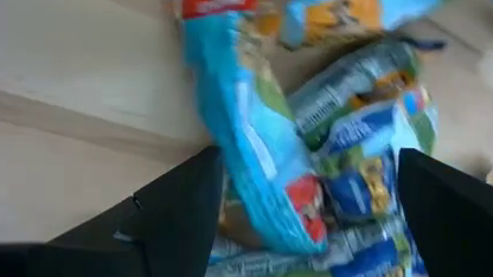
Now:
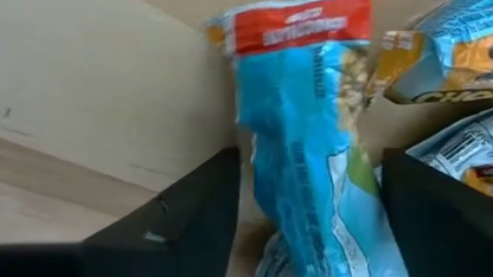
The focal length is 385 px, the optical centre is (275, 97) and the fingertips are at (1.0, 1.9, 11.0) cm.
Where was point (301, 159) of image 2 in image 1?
[215, 88]
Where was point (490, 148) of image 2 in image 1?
[363, 77]
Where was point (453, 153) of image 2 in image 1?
[337, 82]
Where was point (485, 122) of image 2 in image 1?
[359, 58]
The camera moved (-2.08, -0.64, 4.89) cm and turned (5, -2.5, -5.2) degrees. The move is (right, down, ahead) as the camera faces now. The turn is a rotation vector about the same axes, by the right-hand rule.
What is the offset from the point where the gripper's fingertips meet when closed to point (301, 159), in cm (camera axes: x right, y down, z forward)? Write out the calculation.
Same point in image 1: (215, 88)
Lens distortion: small
Corrected for the turn = (215, 88) rotated by (-5, 2.5, 5.2) degrees = (232, 117)
Disparity in x = 232 - 301 = -69 px
Pixels from centre = 232 - 275 = -43 px
Depth = (focal length * move right - pixels from centre * move ahead) / disparity = (385 * (-2.08) - (-43) * 4.89) / (-69) = (-800.8 - (-210.27)) / (-69) = -590.53 / (-69) = 8.6 cm
Right of the camera = (x - centre x) * depth / focal length = (301 - 275) * 8.6 / 385 = 0.6 cm
Down from the camera = (y - centre y) * depth / focal length = (159 - 97) * 8.6 / 385 = 1.4 cm
Offset = (right, down, depth) - fingertips = (0.6, 1.4, 8.6) - (1.0, 1.9, 11.0) = (-0.4, -0.5, -2.4) cm
If I closed now, would that point be between the fingertips? maybe
